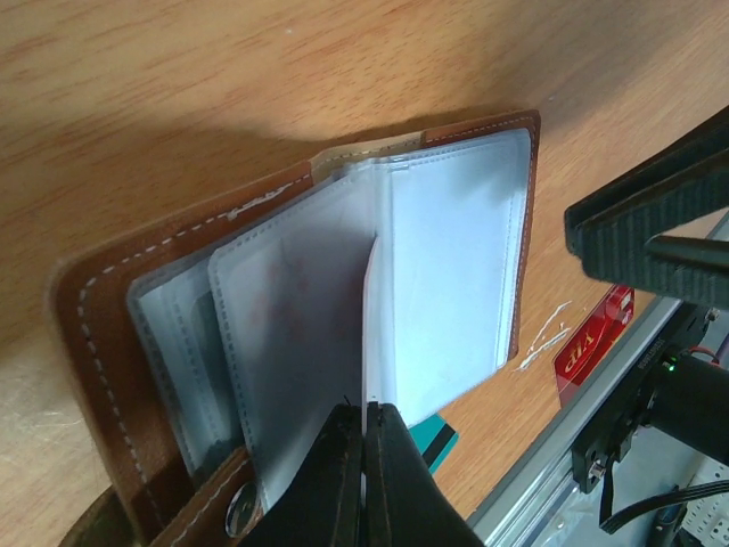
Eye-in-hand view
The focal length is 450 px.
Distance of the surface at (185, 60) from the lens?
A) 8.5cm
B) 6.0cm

A

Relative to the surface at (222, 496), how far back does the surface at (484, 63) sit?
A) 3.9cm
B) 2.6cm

A

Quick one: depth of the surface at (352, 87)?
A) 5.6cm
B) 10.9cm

B

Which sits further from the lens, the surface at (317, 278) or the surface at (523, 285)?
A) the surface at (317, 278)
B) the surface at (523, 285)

B

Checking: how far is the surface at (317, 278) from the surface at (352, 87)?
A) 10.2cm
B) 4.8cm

B

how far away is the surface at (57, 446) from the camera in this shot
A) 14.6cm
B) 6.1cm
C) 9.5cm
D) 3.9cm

C

